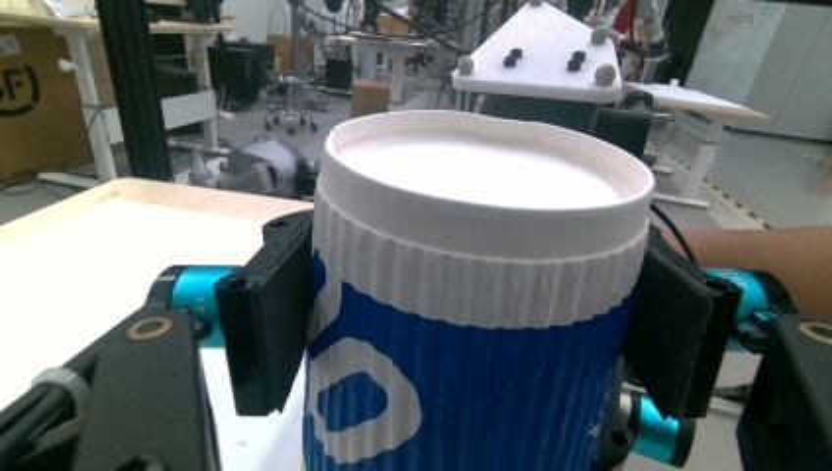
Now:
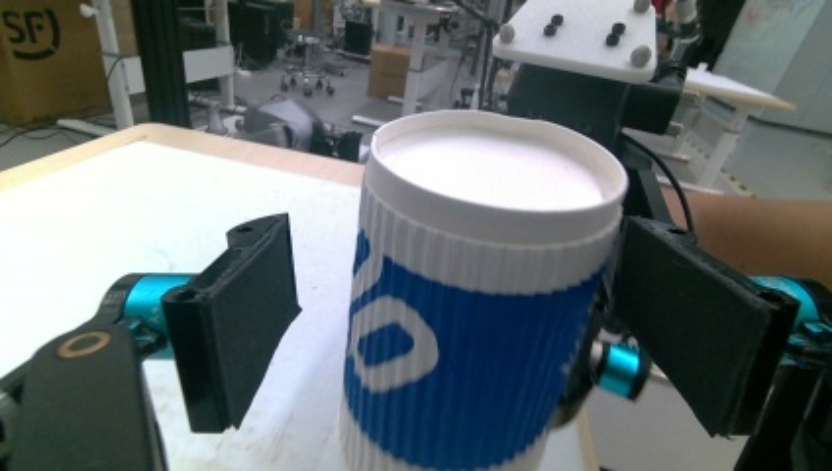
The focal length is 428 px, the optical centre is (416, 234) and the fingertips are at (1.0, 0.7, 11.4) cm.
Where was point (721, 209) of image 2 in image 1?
[725, 243]
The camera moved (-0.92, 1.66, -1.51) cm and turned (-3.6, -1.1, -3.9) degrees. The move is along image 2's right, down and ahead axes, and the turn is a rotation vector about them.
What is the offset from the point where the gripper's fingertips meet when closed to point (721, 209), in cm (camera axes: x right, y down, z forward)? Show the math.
In image 1: (725, 243)
Lens distortion: small
Without the rotation = (725, 243) rotated by (3.6, 1.1, 3.9) degrees = (737, 238)
Shift in y = 238 − 209 = 29 px
Pixels from centre = 238 − 234 = 4 px
Depth = (focal length × move down − pixels from centre × move ahead) ÷ shift = (428 × 1.66 − 4 × (-1.51)) ÷ 29 = (710.48 − (-6.04)) ÷ 29 = 716.52 ÷ 29 = 24.7 cm
Right of the camera ≈ 17.8 cm
Down from the camera ≈ -1.5 cm
Offset = (right, down, depth) − fingertips = (17.8, -1.5, 24.7) − (1.0, 0.7, 11.4) = (16.8, -2.2, 13.3) cm
Between the fingers? no
